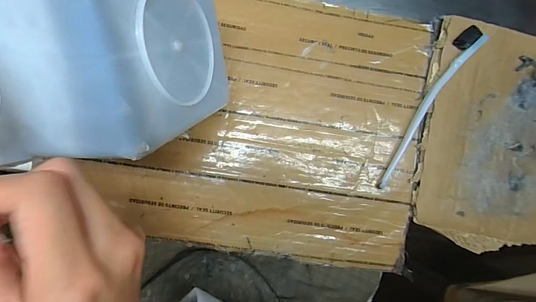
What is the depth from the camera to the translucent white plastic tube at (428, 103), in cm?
27.8
